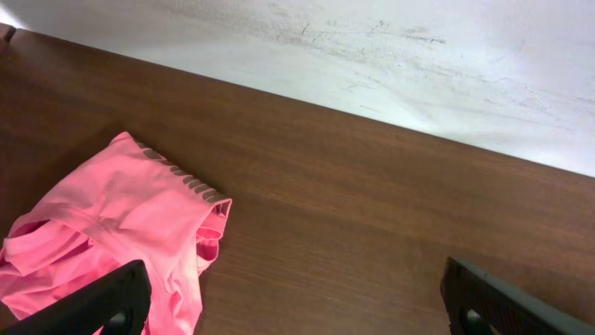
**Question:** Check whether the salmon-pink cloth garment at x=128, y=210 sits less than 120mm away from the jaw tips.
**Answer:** no

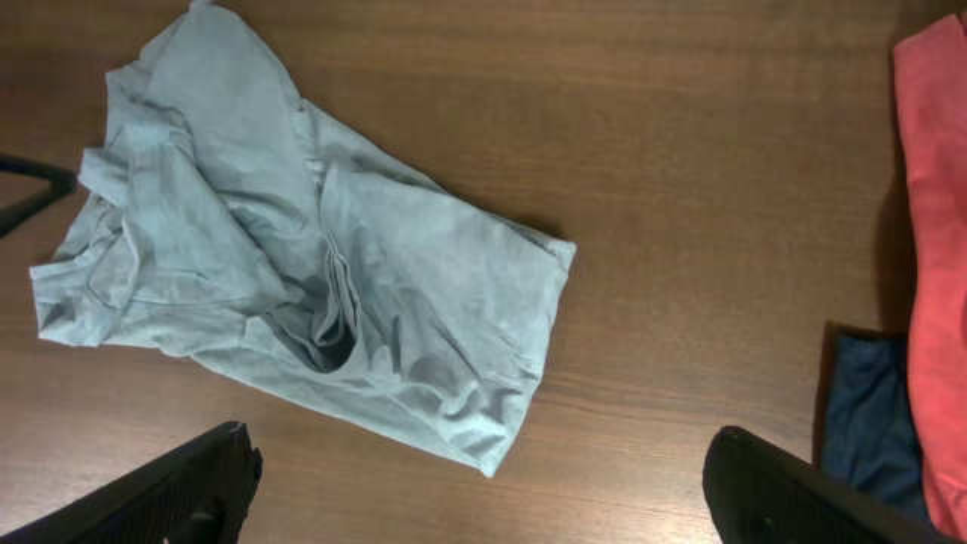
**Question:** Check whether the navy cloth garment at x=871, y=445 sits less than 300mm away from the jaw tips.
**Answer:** no

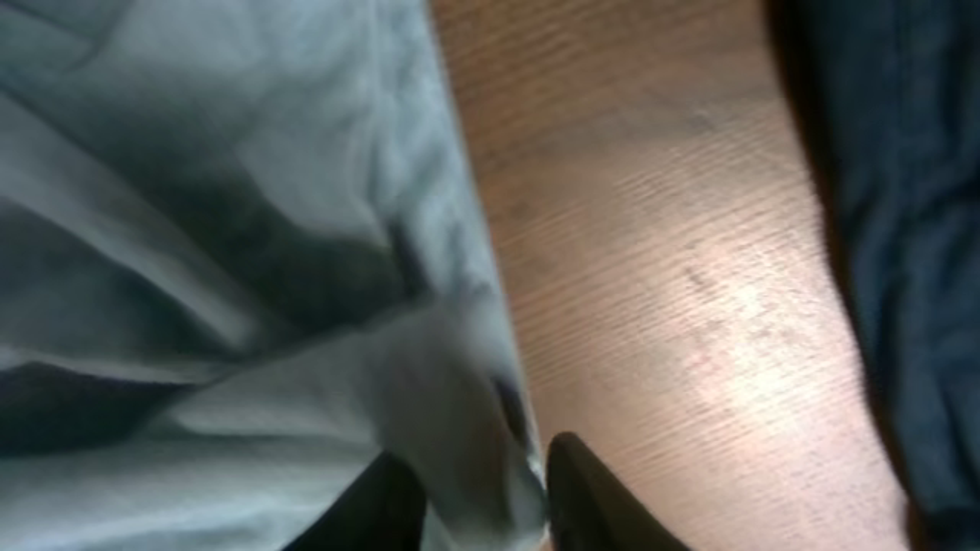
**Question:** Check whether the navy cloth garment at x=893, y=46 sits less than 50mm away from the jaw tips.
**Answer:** no

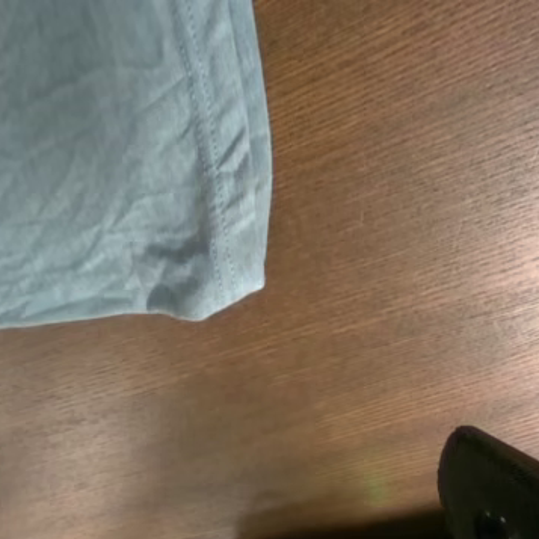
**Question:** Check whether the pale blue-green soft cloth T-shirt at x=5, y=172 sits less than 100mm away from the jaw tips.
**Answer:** no

